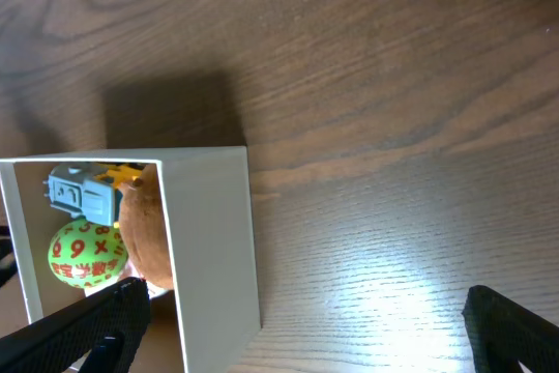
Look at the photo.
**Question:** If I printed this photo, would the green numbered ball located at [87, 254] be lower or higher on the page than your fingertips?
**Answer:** higher

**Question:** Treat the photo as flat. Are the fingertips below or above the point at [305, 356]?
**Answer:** above

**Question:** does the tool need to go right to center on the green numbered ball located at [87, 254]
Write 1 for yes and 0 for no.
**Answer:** 0

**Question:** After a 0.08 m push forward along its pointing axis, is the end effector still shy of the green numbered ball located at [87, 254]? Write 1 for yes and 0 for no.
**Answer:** 1

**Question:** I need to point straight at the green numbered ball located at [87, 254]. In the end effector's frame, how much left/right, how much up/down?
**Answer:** 0.190 m left / 0.104 m down

